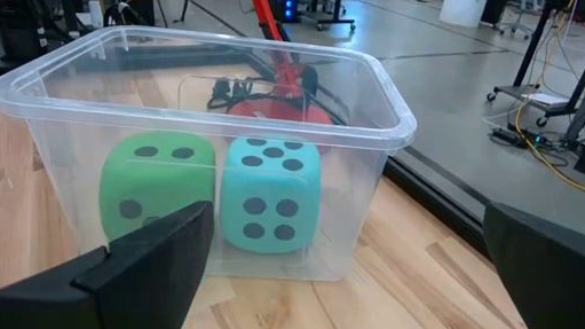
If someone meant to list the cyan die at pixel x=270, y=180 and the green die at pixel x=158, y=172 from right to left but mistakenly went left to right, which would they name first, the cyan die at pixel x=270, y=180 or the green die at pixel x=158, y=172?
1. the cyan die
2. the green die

2.

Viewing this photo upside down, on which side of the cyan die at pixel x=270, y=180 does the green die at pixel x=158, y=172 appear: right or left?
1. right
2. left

1.

